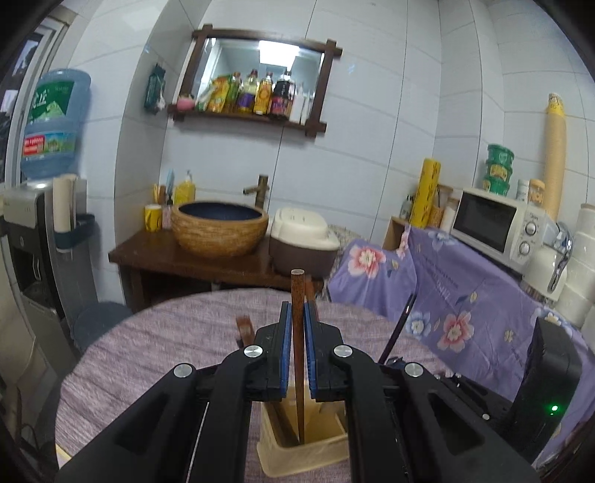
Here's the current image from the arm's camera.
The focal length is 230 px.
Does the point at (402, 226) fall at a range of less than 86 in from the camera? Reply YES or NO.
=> YES
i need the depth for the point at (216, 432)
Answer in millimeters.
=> The camera sees the point at (216, 432) at a depth of 43 mm.
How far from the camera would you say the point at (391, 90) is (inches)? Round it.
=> From the lens, the point at (391, 90) is about 38 in away.
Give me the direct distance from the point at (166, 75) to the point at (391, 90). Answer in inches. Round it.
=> Going straight from the point at (166, 75) to the point at (391, 90) covers 45 in.
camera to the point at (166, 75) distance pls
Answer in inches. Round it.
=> The point at (166, 75) sits 26 in from the camera.
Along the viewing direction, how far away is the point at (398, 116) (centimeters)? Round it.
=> From the viewpoint of this photo, the point at (398, 116) is 102 cm away.
